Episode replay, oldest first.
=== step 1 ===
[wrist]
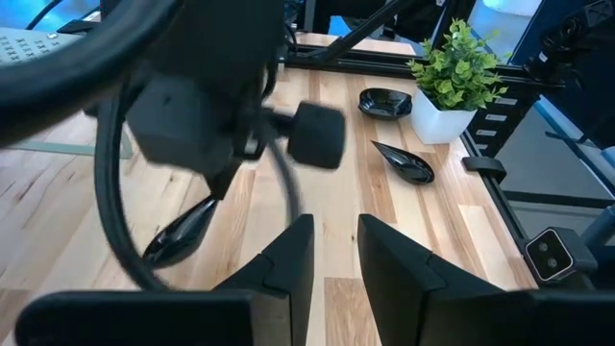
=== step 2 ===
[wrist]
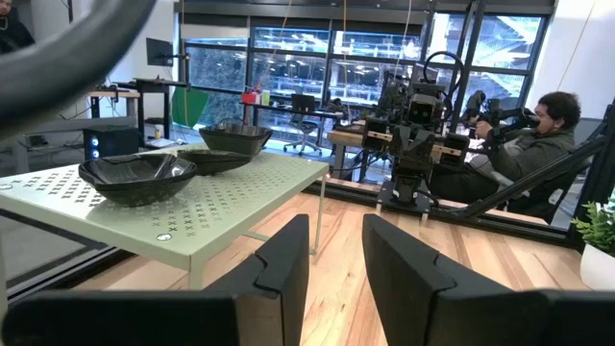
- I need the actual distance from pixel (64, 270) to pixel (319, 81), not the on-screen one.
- 401.9 centimetres
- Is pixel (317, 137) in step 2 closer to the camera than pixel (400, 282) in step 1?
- No
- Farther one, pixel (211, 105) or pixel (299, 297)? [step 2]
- Pixel (211, 105)
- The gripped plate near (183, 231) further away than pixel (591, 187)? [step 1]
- No
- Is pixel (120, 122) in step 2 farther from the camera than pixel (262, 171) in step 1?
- Yes
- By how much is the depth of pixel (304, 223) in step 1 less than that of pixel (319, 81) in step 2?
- 405.3 centimetres
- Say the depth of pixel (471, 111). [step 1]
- 43.4 centimetres
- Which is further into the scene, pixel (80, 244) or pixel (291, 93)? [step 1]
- Pixel (291, 93)
